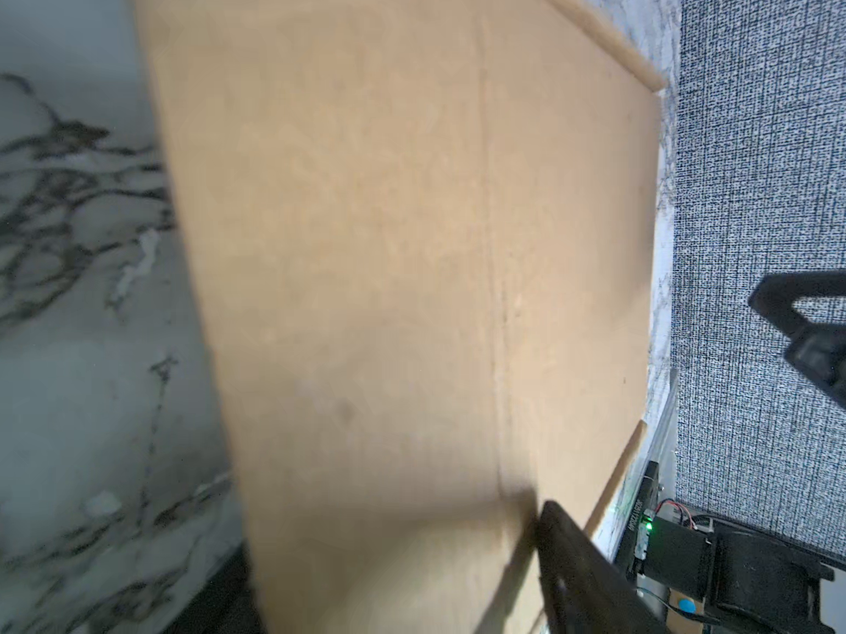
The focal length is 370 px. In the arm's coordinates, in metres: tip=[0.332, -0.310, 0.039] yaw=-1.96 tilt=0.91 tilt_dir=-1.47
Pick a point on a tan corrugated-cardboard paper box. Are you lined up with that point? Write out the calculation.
Tan corrugated-cardboard paper box: at (408, 132)
Going straight down, the gripper lands at: (412, 519)
Error right in the image ~ -0.026 m
Error up in the image ~ 0.078 m
Image right, in the arm's axes = (cos(yaw), sin(yaw)) = (cos(-1.96), sin(-1.96)) = (-0.379, -0.925)
Image up, in the arm's axes = (-sin(yaw), cos(yaw)) = (0.925, -0.379)
Move = error right * image right + error up * image up = -0.026 * (-0.379, -0.925) + 0.078 * (0.925, -0.379) = (0.082, -0.006) m
Goal = tip + move = (0.332, -0.310) + (0.082, -0.006) = (0.414, -0.316) m
Length of the move = sqrt(0.082**2 + (-0.006)**2) = 0.082 m
Lined up (within 0.02 m)? 0.082 >= 0.02, so no
